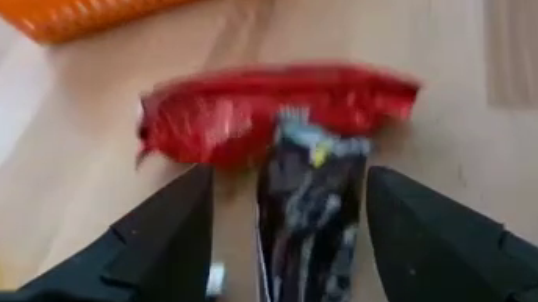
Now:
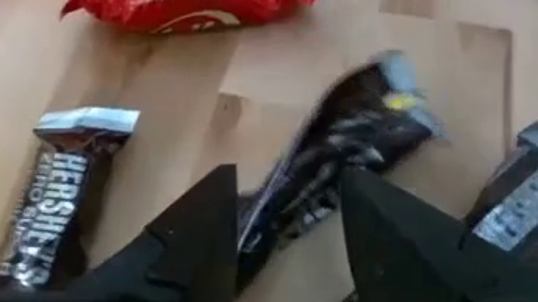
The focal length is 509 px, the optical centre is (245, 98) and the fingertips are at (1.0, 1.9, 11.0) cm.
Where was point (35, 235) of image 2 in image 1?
out of view
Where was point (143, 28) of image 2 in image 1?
[225, 165]
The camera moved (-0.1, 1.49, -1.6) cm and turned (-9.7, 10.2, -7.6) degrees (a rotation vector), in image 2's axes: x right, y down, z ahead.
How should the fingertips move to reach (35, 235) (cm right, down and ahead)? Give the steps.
Same point in image 1: out of view, so can't triangulate
Depth by eye ≈ 12.8 cm
Right of the camera = (x − centre x) × depth / focal length = (35 − 245) × 12.8 / 509 = -5.3 cm
Down from the camera = (y − centre y) × depth / focal length = (235 − 98) × 12.8 / 509 = 3.4 cm
From the fingertips = (right, down, depth) − fingertips = (-5.3, 3.4, 12.8) − (1.0, 1.9, 11.0) = (-6.3, 1.5, 1.8) cm
Between the fingers? no
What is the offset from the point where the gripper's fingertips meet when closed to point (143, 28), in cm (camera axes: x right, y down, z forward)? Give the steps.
Same point in image 1: (225, 165)
Lens distortion: small
Corrected for the turn = (225, 165) rotated by (9.7, -10.2, 7.6) degrees = (130, 70)
Shift in y = 70 − 28 = 42 px
Pixels from centre = 70 − 98 = -28 px
Depth = (focal length × move down − pixels from centre × move ahead) / shift = (509 × 1.49 − (-28) × (-1.6)) / 42 = (758.41 − 44.8) / 42 = 713.61 / 42 = 17.0 cm
Right of the camera = (x − centre x) × depth / focal length = (143 − 245) × 17.0 / 509 = -3.4 cm
Down from the camera = (y − centre y) × depth / focal length = (28 − 98) × 17.0 / 509 = -2.3 cm
From the fingertips = (right, down, depth) − fingertips = (-3.4, -2.3, 17.0) − (1.0, 1.9, 11.0) = (-4.4, -4.2, 6.0) cm
Between the fingers? no
